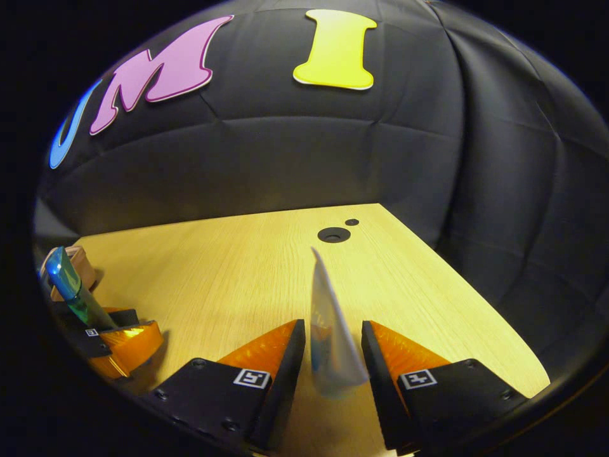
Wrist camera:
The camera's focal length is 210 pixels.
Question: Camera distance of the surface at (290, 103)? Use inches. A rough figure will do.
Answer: 13 inches.

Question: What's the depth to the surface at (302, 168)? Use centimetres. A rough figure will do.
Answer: 42 centimetres.

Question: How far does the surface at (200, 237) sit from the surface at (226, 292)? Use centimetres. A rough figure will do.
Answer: 20 centimetres.

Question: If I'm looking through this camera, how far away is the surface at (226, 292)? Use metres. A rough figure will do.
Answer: 0.23 metres.

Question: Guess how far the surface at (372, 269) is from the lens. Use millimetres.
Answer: 250 millimetres.

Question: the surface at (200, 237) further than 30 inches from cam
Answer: No.

